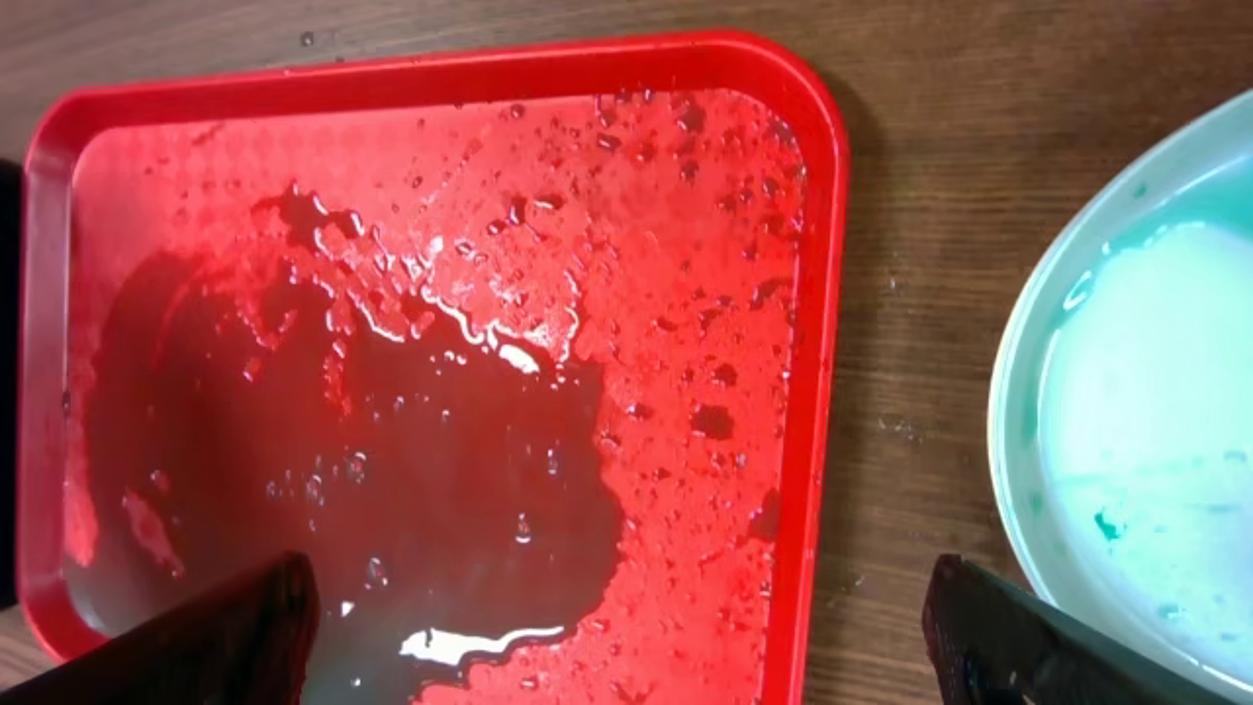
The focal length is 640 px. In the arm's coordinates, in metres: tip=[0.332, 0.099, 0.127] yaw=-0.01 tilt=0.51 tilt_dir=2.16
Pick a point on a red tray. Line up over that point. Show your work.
Red tray: at (672, 245)
Going straight down, the gripper lands at: (739, 446)
Offset right in the picture ≈ -0.025 m
Offset up in the picture ≈ 0.072 m
Picture right, in the arm's axes = (cos(yaw), sin(yaw)) = (cos(-0.01), sin(-0.01)) = (1.000, -0.010)
Picture up, in the arm's axes = (-sin(yaw), cos(yaw)) = (0.010, 1.000)
Move = offset right × picture right + offset up × picture up = -0.025 × (1.000, -0.010) + 0.072 × (0.010, 1.000) = (-0.024, 0.072) m
Target = tip + move = (0.332, 0.099) + (-0.024, 0.072) = (0.308, 0.171) m
Length of the move = √((-0.024)² + 0.072²) = 0.076 m
Already lined up (within 0.02 m)? 0.076 ≥ 0.02, so no
